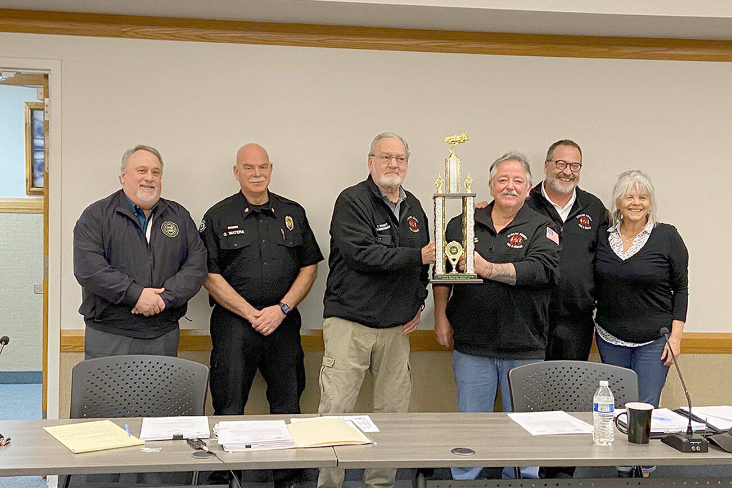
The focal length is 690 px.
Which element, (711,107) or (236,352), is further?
(711,107)

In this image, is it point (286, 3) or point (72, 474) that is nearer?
point (72, 474)

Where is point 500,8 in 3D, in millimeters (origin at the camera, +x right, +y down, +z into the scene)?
(696, -1224, 3598)

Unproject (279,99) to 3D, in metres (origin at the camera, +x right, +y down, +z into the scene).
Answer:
(-0.49, -0.82, 3.95)

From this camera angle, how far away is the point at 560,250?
3613 mm

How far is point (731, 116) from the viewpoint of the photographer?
423 cm

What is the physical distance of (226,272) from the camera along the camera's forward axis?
358 centimetres

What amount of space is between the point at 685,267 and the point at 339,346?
1805 millimetres

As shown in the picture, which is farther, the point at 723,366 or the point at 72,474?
the point at 723,366

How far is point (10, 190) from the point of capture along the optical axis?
6.12 meters

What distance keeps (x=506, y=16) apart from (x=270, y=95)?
137 centimetres

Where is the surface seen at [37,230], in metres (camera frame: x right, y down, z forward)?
(-2.88, -0.12, 6.08)

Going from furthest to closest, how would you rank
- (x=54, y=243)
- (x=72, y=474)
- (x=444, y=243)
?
1. (x=54, y=243)
2. (x=444, y=243)
3. (x=72, y=474)

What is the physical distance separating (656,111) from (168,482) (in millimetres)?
3459

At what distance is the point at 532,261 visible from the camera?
3242 millimetres

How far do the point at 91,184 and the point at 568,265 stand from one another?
8.59 feet

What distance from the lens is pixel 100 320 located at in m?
3.33

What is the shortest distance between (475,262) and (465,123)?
124cm

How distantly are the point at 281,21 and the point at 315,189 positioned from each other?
96 cm

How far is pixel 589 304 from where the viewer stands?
3686 millimetres

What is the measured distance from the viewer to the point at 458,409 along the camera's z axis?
3.43 metres

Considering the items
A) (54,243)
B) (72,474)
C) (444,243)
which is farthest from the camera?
(54,243)

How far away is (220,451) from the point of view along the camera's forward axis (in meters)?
2.03
